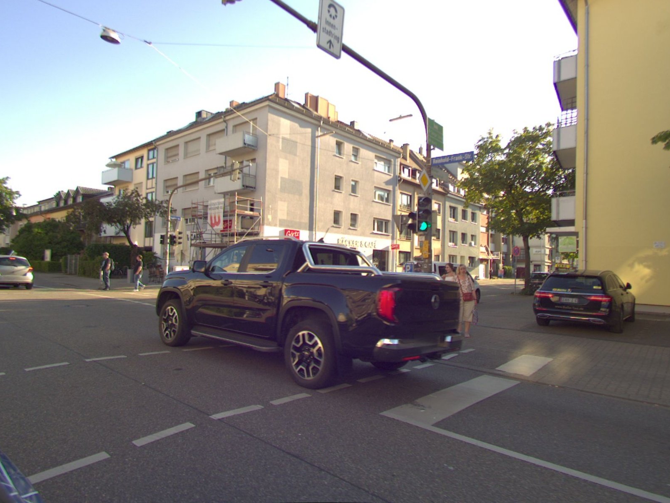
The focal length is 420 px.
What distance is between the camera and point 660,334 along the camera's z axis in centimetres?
955

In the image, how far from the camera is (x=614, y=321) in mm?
9495

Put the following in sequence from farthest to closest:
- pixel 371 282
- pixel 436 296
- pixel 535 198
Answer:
1. pixel 535 198
2. pixel 371 282
3. pixel 436 296

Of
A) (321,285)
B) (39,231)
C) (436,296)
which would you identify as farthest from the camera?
(39,231)

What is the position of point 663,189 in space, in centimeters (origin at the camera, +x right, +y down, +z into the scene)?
(1121, -205, 1447)

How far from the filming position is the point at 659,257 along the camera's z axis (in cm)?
1447

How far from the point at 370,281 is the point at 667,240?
1481cm

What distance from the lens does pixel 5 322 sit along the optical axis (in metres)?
8.51

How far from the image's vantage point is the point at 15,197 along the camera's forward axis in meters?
42.6

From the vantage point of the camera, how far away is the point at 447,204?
49129mm

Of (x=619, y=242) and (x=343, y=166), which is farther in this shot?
(x=343, y=166)

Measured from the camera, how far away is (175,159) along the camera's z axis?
121 ft

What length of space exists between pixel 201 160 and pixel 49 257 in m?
18.0

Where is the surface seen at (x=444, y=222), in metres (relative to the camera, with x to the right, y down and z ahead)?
(12.71, -3.27, 48.63)

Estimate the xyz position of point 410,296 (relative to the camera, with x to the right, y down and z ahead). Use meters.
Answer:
(0.74, 0.43, 4.14)

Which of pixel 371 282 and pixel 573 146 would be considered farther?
pixel 573 146

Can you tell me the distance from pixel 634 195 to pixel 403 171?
2842 centimetres

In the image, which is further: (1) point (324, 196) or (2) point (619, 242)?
(1) point (324, 196)

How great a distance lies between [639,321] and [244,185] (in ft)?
74.7

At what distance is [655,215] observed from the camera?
14.6 metres

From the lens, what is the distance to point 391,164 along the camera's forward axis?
40.2 meters

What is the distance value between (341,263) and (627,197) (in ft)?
48.4

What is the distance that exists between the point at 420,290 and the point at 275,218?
2551 centimetres
